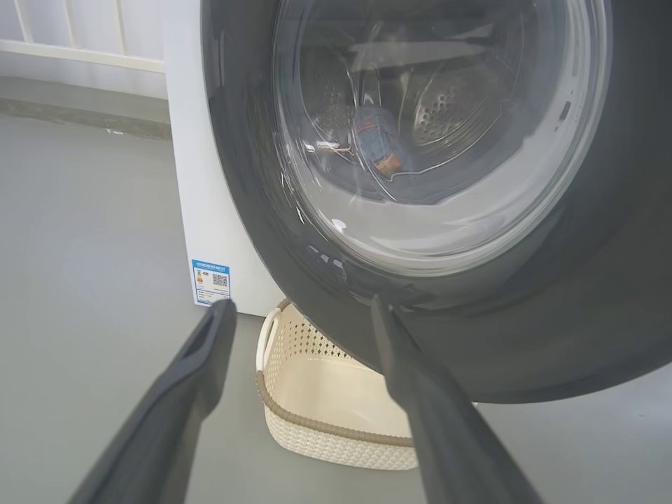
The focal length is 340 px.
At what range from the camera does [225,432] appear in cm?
49.3

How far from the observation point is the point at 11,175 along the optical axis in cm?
93.9

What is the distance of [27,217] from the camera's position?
31.58 inches

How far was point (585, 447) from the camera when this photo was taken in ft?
1.914

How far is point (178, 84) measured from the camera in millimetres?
418

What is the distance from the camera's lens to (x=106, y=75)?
4.322 ft

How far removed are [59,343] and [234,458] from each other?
1.240ft

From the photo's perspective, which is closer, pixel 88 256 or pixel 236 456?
pixel 236 456

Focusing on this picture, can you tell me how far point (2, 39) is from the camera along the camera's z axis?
3.875 feet

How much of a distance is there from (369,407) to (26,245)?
83.3 centimetres

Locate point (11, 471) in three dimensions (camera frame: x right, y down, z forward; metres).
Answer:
(-0.429, 0.290, 0.393)

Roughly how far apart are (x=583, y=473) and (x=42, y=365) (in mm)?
909

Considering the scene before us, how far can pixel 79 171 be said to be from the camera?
1024 mm

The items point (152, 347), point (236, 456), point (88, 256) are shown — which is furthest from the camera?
point (88, 256)

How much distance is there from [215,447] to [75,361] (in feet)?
0.947

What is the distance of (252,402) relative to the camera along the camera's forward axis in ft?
1.764

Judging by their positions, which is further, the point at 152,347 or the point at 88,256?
the point at 88,256

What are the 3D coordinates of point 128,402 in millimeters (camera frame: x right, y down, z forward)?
(-323, 236, 498)

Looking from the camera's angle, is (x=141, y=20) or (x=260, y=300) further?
(x=141, y=20)

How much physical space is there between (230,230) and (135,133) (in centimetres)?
104.8

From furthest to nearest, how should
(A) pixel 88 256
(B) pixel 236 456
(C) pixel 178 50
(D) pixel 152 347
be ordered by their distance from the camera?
(A) pixel 88 256
(D) pixel 152 347
(B) pixel 236 456
(C) pixel 178 50

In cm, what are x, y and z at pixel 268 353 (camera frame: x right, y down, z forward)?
(-9.4, 14.6, 47.3)

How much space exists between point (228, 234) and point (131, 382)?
0.290 m
